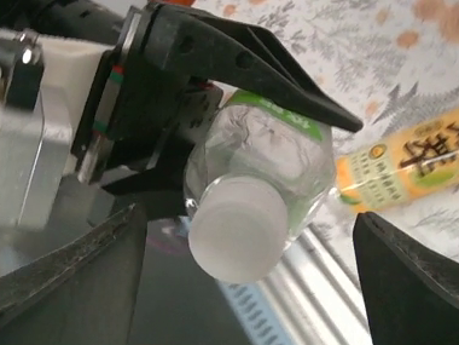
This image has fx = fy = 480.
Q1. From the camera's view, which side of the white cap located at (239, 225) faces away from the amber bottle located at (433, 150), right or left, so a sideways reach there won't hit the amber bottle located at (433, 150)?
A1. left

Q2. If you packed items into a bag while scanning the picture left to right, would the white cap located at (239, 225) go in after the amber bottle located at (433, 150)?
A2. no

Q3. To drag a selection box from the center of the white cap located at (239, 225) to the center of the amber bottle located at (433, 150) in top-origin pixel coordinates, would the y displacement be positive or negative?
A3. negative

